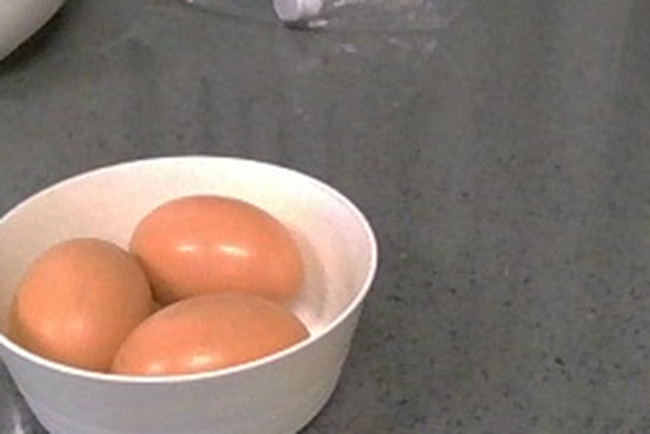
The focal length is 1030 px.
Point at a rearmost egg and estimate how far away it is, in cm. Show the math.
Pixel: (217, 246)
Edges: (130, 249), (300, 249)
Size in the image = 300 - 130 = 170 px
Actual size ≈ 5.4 cm
Distance = focal length * actual size / size in the image = 1030 * 5.4 / 170 = 32.7 cm
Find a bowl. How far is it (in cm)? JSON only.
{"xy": [181, 427], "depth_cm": 26.7}
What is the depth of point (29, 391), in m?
0.278
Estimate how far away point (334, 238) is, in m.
0.324
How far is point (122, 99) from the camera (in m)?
0.514
